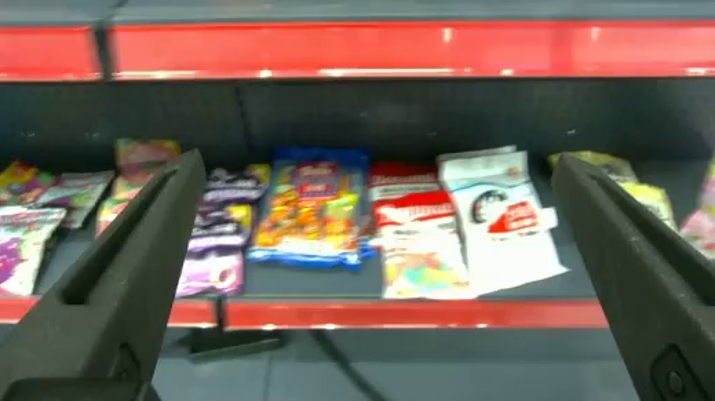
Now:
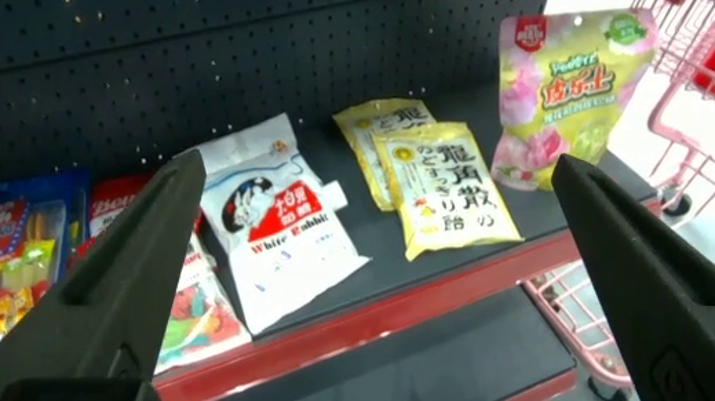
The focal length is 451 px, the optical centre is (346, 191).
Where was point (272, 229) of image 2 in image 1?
[503, 229]
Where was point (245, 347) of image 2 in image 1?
[471, 301]
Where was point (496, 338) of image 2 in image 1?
[628, 375]
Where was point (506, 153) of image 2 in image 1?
[697, 225]
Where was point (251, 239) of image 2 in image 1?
[489, 231]
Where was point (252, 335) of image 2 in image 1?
[476, 295]
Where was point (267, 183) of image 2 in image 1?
[504, 196]
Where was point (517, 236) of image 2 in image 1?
hidden
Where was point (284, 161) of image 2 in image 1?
[517, 183]
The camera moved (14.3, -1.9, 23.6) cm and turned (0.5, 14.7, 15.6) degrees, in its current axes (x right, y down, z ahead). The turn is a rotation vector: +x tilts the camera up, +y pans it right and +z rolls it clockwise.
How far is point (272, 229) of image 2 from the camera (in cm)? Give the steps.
Same point in image 1: (503, 229)
Lens distortion: small
Corrected for the turn = (503, 229) rotated by (-0.5, -14.7, -15.6) degrees = (387, 205)
Disparity in x = 387 - 272 = 115 px
Pixels from centre = 387 - 346 = 41 px
Depth = (focal length * move right - pixels from centre * move ahead) / disparity = (451 * 14.3 - 41 * 23.6) / 115 = (6449.3 - 967.6) / 115 = 5481.7 / 115 = 47.7 cm
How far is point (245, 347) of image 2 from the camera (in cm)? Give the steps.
Same point in image 1: (471, 301)
Lens distortion: small
Corrected for the turn = (471, 301) rotated by (-0.5, -14.7, -15.6) degrees = (378, 279)
Disparity in x = 378 - 245 = 133 px
Pixels from centre = 378 - 346 = 32 px
Depth = (focal length * move right - pixels from centre * move ahead) / disparity = (451 * 14.3 - 32 * 23.6) / 133 = (6449.3 - 755.2) / 133 = 5694.1 / 133 = 42.8 cm
